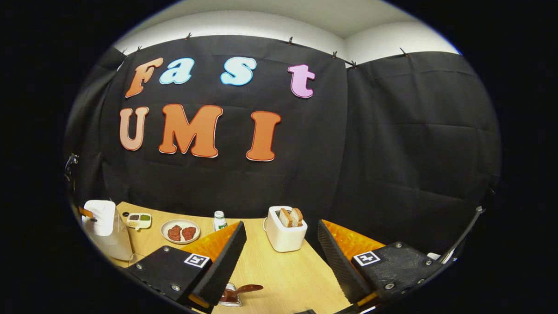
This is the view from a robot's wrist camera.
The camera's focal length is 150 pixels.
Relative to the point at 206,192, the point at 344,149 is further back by 174 millimetres.
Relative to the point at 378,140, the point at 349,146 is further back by 189 millimetres.
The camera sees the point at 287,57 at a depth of 763 millimetres.
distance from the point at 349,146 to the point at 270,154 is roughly 520 millimetres
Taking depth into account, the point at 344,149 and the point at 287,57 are 810 millimetres apart.
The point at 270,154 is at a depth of 822 millimetres.
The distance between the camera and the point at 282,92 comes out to 787 millimetres.
